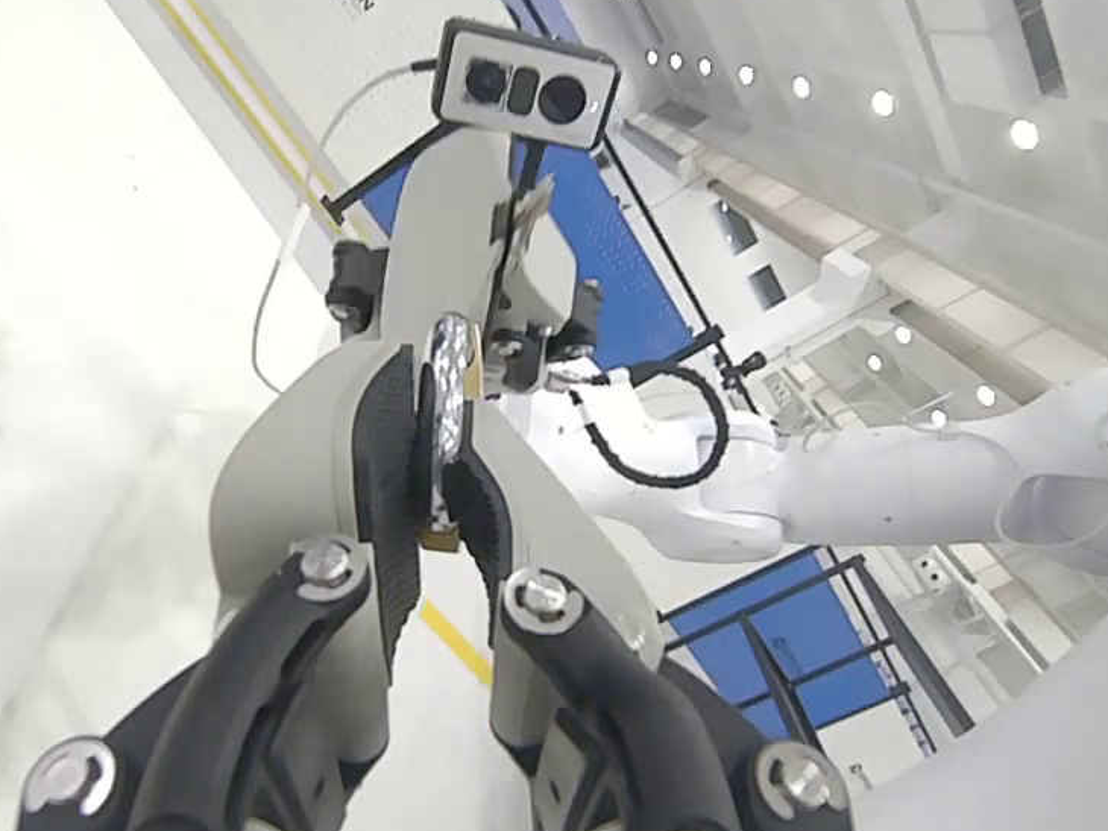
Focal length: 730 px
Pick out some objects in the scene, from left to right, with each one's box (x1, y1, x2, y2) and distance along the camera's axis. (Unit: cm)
1. blue mesh panel: [364, 147, 692, 368]; 332.4 cm
2. blue mesh panel: [672, 556, 886, 734]; 319.3 cm

